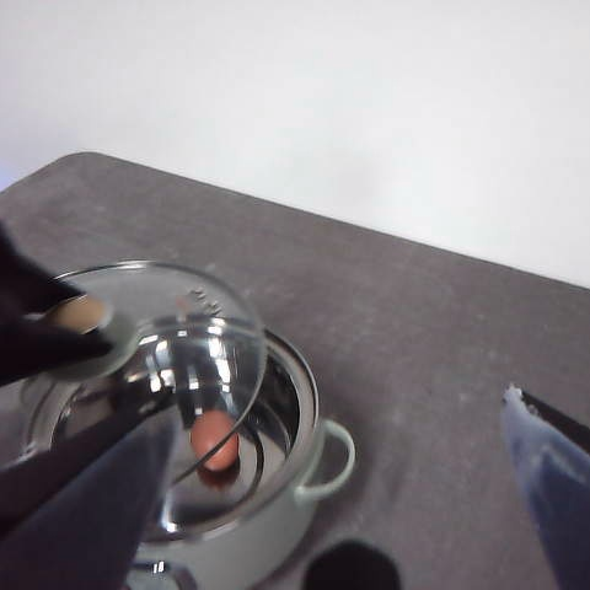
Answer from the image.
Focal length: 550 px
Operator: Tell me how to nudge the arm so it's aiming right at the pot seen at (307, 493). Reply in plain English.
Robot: The planar move that aligns the end effector with the pot seen at (307, 493) is 0.027 m left and 0.232 m down.
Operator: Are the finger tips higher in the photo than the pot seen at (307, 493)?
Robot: Yes.
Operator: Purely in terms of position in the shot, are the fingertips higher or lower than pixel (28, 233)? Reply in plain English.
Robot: In the shot, the fingertips appear lower than pixel (28, 233).
